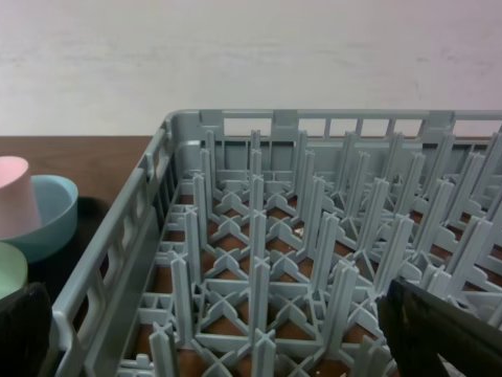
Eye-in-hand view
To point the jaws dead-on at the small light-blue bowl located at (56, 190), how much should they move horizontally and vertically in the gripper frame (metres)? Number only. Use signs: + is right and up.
(-0.182, -0.097)

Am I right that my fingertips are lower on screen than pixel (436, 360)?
no

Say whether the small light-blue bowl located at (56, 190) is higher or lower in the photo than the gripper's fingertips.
higher

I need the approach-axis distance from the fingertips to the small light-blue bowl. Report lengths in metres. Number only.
0.286

